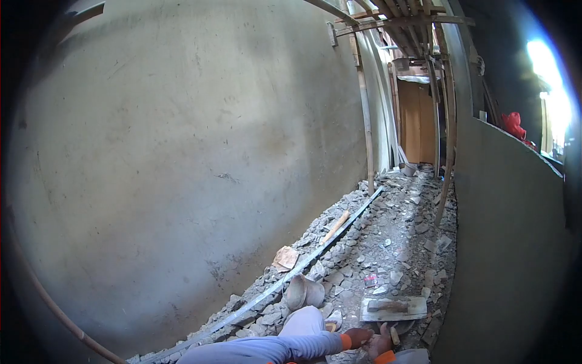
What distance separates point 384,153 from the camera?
2.81 m

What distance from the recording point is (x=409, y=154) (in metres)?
3.54

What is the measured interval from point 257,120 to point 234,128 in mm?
158

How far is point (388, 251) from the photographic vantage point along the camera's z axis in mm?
1293

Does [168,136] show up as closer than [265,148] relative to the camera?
Yes

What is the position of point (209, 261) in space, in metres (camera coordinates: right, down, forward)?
(-0.473, 0.423, 0.909)

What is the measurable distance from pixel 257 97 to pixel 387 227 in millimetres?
1476

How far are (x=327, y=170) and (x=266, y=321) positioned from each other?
1296 mm

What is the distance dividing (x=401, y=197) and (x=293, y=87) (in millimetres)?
1603

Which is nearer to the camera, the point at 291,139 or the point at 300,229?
the point at 291,139

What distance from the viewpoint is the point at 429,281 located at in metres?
0.96

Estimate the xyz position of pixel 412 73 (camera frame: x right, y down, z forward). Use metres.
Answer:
(2.425, -2.304, 2.682)

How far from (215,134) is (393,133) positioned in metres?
3.01

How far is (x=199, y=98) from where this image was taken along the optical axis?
75.5 centimetres

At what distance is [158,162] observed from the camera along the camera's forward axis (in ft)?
2.16

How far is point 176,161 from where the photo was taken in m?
0.73

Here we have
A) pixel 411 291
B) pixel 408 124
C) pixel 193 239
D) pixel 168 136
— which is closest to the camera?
pixel 168 136

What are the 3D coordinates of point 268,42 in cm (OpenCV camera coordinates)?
(-16.2, -93.5, 93.8)

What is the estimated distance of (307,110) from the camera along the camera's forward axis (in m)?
1.31

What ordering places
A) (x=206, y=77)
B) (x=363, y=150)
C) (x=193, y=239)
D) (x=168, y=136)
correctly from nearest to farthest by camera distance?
(x=168, y=136) → (x=206, y=77) → (x=193, y=239) → (x=363, y=150)

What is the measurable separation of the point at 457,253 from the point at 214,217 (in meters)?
1.91

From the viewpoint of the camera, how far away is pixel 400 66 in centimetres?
189.4

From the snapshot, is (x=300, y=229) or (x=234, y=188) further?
(x=300, y=229)
